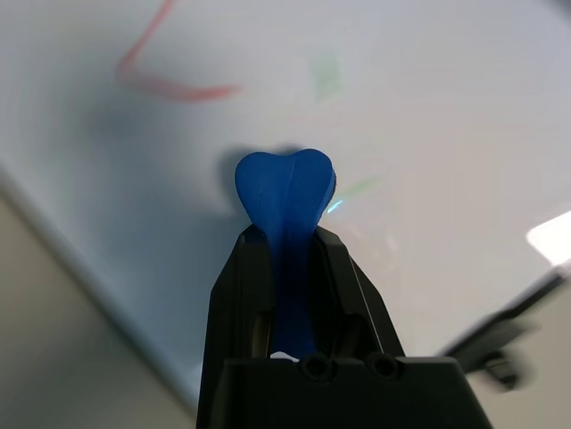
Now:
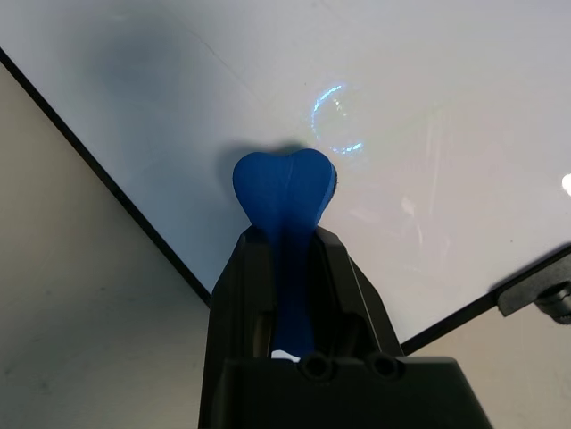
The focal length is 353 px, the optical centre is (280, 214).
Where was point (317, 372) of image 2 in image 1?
on the gripper
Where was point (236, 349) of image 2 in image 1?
on the gripper
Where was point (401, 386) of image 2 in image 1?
on the gripper
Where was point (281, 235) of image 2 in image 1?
moved
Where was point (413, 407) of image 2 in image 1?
on the gripper
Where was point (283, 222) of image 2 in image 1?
moved
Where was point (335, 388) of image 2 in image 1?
on the gripper
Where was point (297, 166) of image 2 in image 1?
moved
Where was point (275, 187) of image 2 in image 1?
moved
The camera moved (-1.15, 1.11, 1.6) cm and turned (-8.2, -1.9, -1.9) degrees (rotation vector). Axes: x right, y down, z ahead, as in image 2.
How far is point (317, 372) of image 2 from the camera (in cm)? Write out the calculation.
In image 1: it moves with the camera, so can't triangulate
Depth by eye ≈ 6.6 cm
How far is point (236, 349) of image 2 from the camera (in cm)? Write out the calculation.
In image 1: it moves with the camera, so can't triangulate
Depth by eye ≈ 7.4 cm
